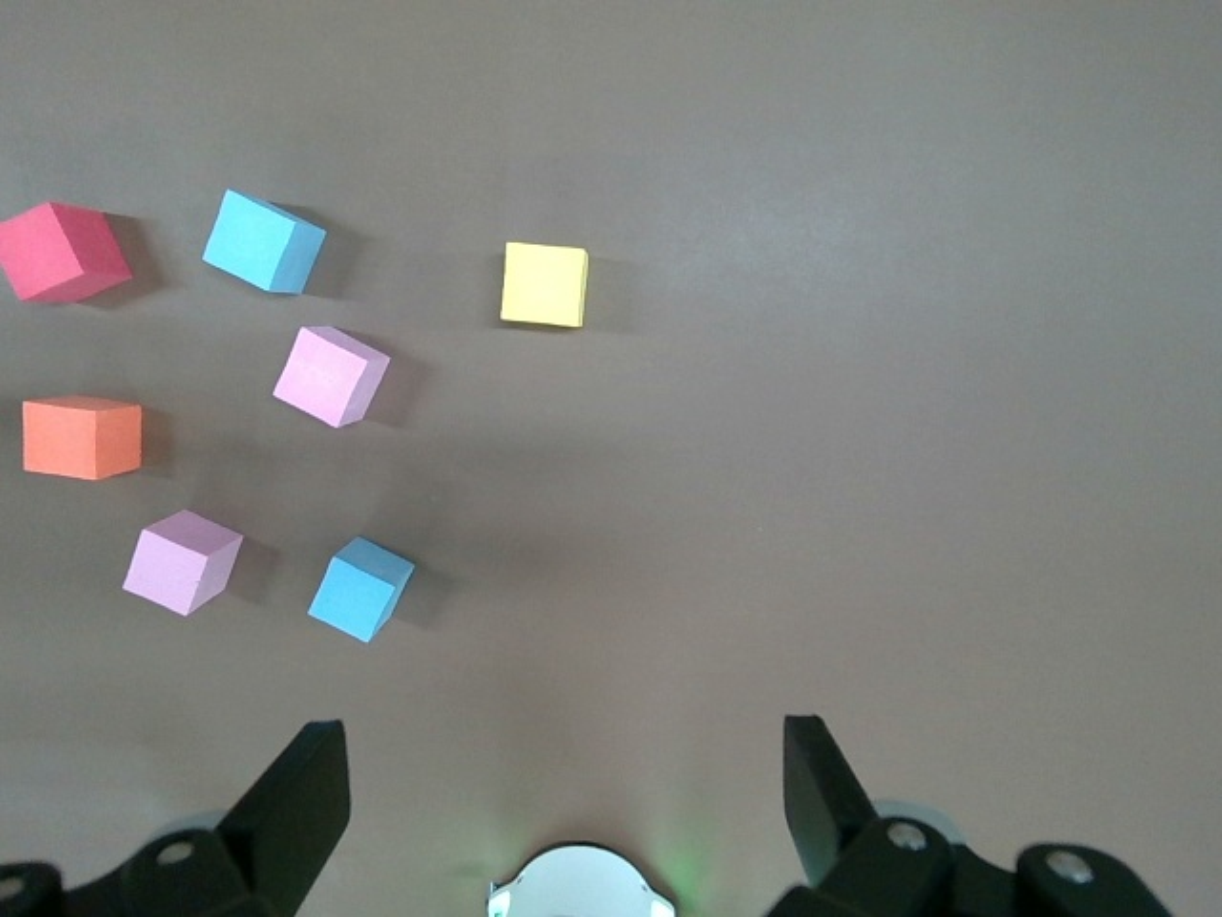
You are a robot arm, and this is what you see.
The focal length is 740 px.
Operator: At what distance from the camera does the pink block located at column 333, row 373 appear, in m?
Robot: Maybe 0.598 m.
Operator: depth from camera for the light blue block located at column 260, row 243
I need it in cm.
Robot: Maybe 58.0 cm.
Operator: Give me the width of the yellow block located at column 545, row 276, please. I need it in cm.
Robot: About 6.3 cm across.
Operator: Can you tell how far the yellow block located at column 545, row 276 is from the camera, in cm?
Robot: Somewhere near 57.9 cm.
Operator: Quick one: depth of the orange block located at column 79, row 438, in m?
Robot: Looks like 0.612 m.
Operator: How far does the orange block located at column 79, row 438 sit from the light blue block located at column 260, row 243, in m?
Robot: ~0.230 m
